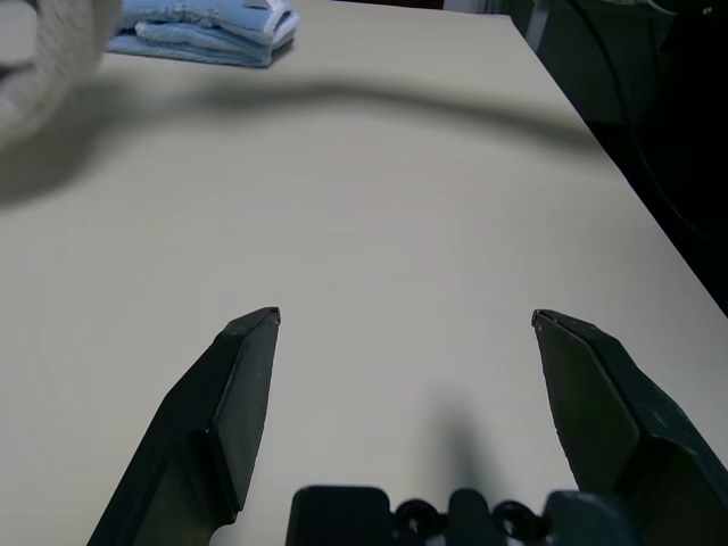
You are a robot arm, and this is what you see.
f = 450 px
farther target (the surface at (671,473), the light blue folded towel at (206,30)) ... the light blue folded towel at (206,30)
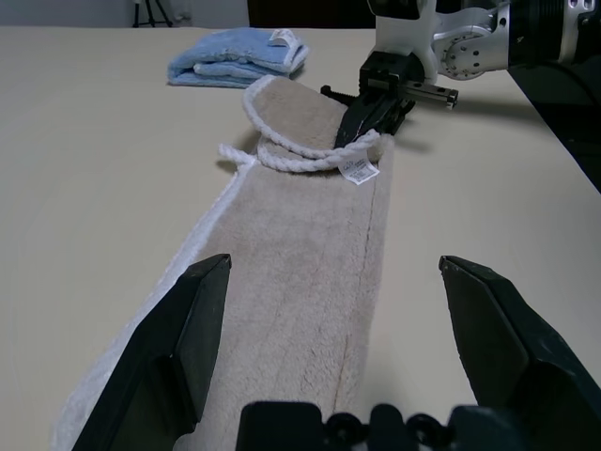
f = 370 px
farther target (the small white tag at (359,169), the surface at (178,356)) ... the small white tag at (359,169)
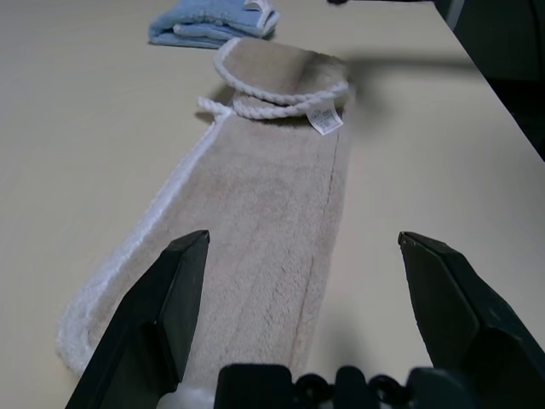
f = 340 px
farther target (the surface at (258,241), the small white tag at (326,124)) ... the small white tag at (326,124)
